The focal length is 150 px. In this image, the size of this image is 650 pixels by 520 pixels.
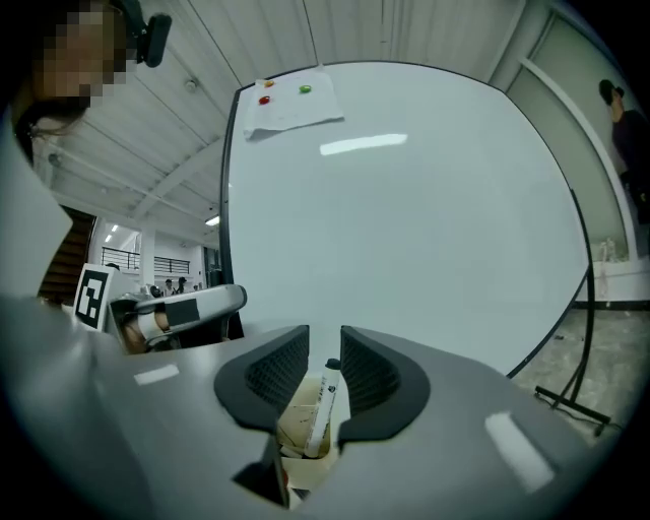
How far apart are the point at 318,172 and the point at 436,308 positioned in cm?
22.1

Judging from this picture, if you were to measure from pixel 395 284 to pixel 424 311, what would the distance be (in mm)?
47

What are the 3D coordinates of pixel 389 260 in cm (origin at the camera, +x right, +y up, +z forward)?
(7.1, -0.3, 16.3)

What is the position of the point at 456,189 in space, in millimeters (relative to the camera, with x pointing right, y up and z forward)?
(182, 95, 165)

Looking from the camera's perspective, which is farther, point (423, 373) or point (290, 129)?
point (290, 129)

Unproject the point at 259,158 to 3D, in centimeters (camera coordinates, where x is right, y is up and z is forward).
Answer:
(-9.9, 14.9, 19.7)

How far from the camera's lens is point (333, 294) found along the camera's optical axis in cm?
16.5

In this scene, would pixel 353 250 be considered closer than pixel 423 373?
No

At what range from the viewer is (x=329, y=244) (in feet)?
0.565

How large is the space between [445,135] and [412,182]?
0.141 metres

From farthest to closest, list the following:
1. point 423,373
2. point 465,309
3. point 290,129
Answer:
point 290,129 → point 465,309 → point 423,373

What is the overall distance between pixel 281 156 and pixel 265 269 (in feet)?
0.526

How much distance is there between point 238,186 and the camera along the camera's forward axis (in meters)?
0.194

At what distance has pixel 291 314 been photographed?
167 millimetres

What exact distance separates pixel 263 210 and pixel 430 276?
0.717ft

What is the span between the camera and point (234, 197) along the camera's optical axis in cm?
19.3

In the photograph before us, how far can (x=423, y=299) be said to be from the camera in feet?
0.503

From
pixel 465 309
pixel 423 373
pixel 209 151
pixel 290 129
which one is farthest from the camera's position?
pixel 209 151

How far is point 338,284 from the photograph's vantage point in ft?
0.544

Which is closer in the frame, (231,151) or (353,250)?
(353,250)

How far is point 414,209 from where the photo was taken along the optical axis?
0.548 feet

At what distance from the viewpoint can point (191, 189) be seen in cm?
152.7

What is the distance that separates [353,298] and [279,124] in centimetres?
29.0
